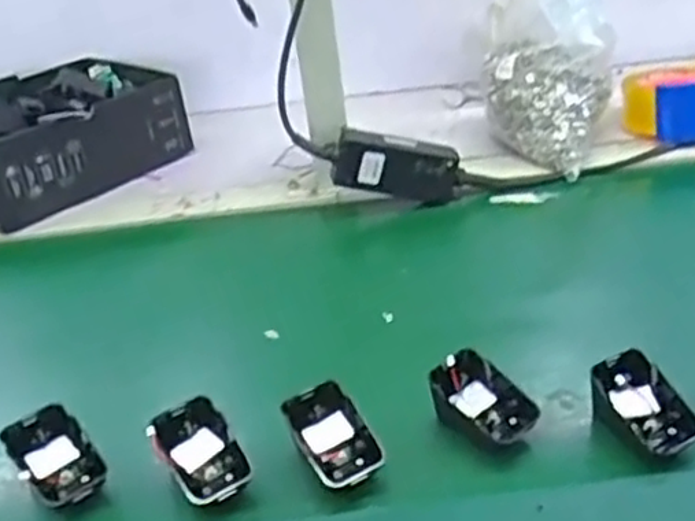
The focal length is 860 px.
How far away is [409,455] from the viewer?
1.783 feet

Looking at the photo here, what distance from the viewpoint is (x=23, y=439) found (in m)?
0.557

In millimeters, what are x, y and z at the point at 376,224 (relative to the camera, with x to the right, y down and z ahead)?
(29, -36, 857)

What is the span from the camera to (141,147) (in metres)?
0.941

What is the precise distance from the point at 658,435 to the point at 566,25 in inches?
16.40

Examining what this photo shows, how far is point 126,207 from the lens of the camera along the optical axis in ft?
2.947

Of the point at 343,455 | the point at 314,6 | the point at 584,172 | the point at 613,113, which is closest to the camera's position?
the point at 343,455

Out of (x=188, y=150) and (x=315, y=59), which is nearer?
(x=315, y=59)

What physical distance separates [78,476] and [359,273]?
365 mm

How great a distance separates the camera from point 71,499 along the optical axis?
0.539m

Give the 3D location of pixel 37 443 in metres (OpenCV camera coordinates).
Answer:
(-0.198, 0.117, 0.559)

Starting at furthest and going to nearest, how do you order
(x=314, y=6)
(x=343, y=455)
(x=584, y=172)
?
1. (x=584, y=172)
2. (x=314, y=6)
3. (x=343, y=455)

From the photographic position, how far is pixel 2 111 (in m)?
0.933

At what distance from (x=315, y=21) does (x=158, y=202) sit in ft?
0.842

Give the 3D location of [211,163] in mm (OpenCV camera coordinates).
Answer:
(-150, -107, 957)

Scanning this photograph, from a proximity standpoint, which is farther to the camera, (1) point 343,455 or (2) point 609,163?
(2) point 609,163

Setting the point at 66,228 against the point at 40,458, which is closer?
the point at 40,458

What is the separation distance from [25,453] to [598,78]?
636mm

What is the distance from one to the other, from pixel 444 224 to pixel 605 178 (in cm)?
17.0

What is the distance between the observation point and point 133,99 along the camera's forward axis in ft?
3.028

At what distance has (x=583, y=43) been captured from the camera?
79.7 centimetres

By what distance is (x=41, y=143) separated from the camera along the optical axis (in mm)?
850

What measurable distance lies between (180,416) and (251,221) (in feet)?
1.188
